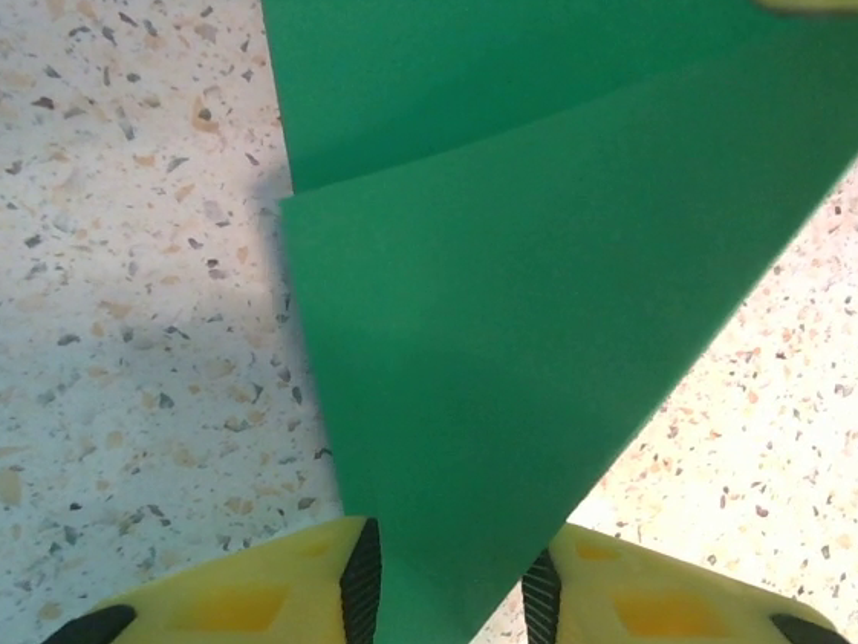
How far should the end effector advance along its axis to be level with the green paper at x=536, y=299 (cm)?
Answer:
1.7
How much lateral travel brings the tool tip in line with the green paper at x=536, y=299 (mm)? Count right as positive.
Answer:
13
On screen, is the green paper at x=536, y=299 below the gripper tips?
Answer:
no
